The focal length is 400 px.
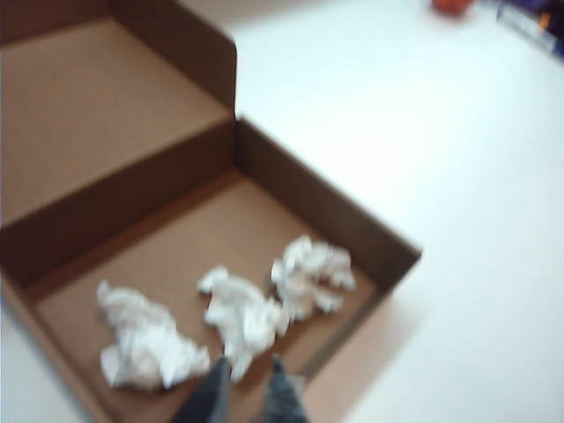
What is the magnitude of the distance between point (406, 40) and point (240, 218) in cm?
39.8

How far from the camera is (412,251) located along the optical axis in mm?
268

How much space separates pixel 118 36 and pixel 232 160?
156 mm

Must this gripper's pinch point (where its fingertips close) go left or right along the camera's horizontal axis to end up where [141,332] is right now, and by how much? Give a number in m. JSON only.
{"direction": "left", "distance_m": 0.078}

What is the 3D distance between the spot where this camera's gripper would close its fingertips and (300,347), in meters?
0.192

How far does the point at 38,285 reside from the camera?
0.914 feet

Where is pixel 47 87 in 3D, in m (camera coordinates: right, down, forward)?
(-0.190, -0.098, 0.315)

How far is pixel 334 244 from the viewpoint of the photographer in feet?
1.077

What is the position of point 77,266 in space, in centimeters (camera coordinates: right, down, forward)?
(-15.4, 3.9, 29.1)

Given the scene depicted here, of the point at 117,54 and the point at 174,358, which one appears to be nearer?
the point at 174,358

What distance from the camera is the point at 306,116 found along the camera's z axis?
1.426 feet

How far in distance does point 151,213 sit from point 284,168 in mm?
114

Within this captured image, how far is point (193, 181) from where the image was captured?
34.1 cm

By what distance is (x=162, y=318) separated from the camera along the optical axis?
24.5 cm

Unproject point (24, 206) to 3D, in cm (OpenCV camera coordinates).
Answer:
(-16.3, -0.4, 24.7)

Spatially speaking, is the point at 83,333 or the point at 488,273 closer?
the point at 83,333

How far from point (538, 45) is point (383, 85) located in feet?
1.037

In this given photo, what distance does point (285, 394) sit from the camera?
0.082 m

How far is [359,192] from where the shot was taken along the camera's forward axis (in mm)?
378

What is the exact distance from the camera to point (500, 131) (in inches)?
18.44

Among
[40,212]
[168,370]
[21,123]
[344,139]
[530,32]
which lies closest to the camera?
[168,370]

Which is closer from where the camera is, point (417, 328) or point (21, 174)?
point (21, 174)

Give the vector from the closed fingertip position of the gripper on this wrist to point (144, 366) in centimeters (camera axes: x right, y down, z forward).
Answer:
(-7.3, 4.9, 13.3)

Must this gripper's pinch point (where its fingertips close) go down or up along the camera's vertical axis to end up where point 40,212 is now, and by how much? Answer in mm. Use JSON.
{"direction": "up", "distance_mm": 38}

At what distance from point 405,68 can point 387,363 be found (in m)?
0.389

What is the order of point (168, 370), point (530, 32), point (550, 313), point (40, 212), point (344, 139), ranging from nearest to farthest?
point (168, 370) → point (40, 212) → point (550, 313) → point (344, 139) → point (530, 32)

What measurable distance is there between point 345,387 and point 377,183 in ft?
0.638
